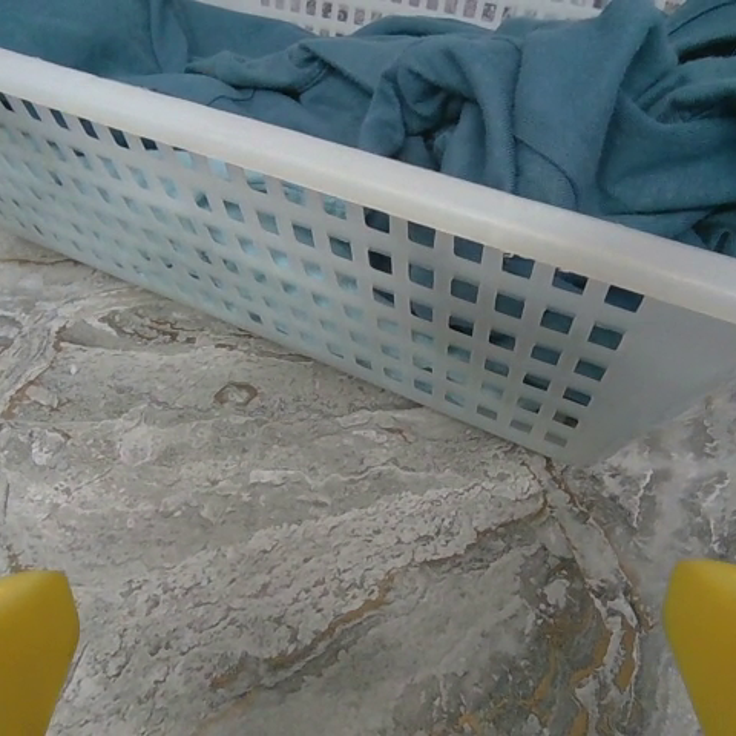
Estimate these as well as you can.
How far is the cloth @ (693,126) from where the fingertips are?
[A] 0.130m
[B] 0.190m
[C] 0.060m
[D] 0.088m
A
